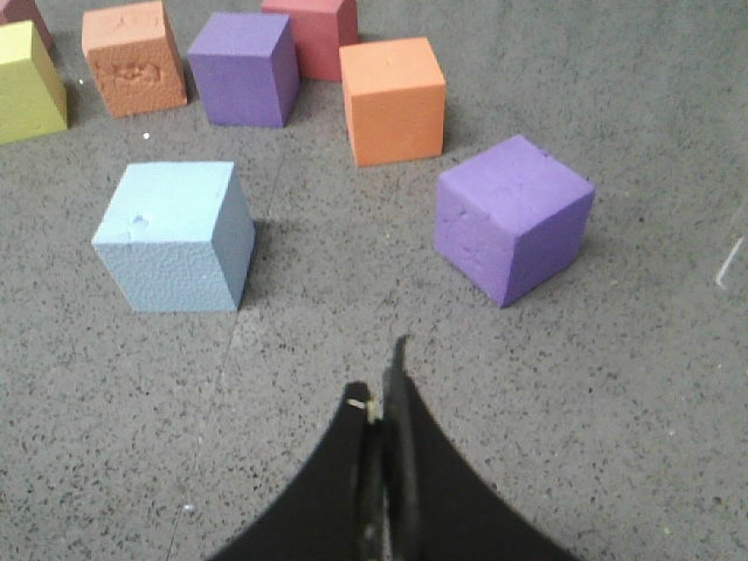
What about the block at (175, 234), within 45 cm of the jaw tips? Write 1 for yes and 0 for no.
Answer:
1
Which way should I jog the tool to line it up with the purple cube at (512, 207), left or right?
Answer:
right
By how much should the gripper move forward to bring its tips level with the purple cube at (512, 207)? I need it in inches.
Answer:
7.1 in
